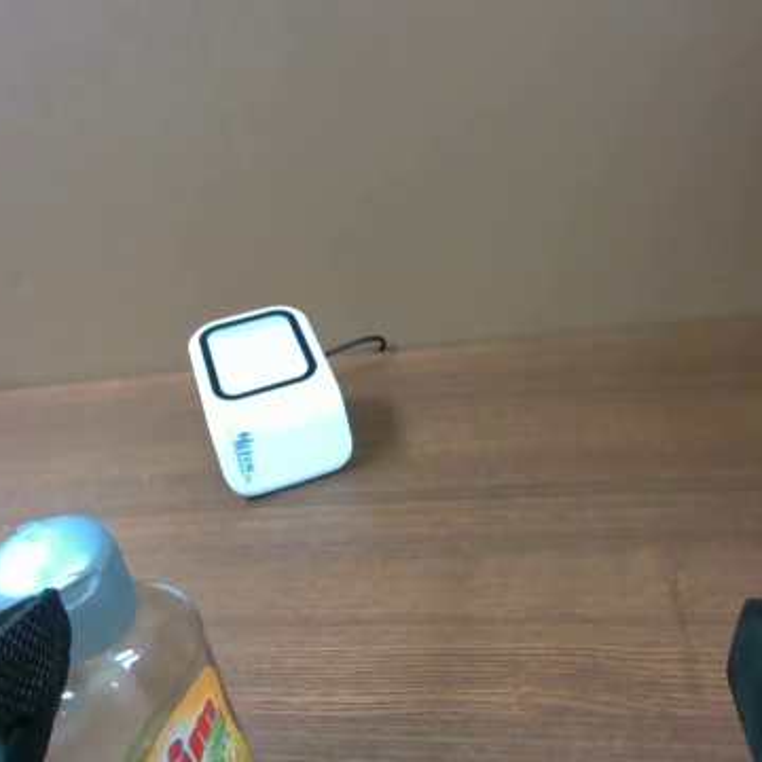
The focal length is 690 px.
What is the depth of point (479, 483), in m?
0.433
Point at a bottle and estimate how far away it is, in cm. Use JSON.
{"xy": [144, 710], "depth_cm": 16.9}
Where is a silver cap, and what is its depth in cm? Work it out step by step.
Location: (60, 553)
Edges: (3, 542), (131, 619)
Span in the image = √((131 − 3)² + (619 − 542)²) = 149 px
Physical span ≈ 3.6 cm
Depth = focal length × physical span / span in the image = 690 × 3.6 / 149 = 16.7 cm
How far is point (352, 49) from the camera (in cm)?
52.2
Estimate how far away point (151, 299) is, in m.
0.641
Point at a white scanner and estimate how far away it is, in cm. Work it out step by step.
Location: (271, 401)
Edges: (205, 418), (335, 379)
Span in the image = √((335 − 205)² + (418 − 379)²) = 136 px
Physical span ≈ 8.9 cm
Depth = focal length × physical span / span in the image = 690 × 8.9 / 136 = 45.2 cm
